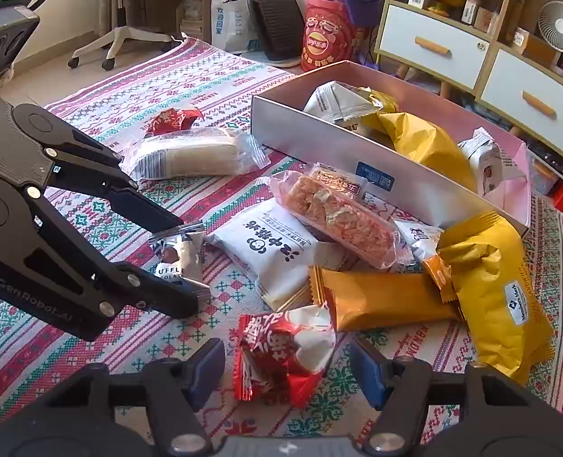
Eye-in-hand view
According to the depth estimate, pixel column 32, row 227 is 0.105 m from the camera.
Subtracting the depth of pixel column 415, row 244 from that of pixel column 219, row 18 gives 1.129 m.
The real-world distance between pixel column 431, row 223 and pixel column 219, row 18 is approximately 1.528 m.
